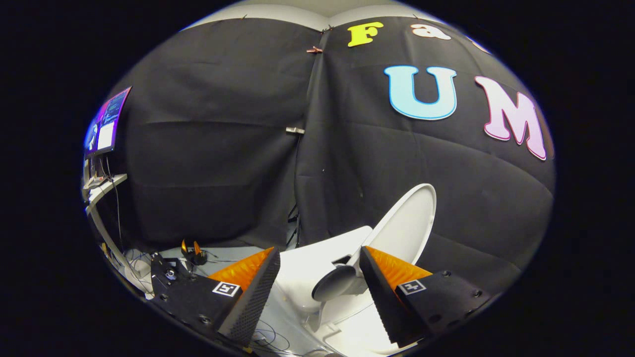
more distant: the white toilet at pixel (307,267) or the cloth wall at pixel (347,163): the cloth wall
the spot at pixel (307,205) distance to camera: 1105 mm
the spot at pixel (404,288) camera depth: 63 mm
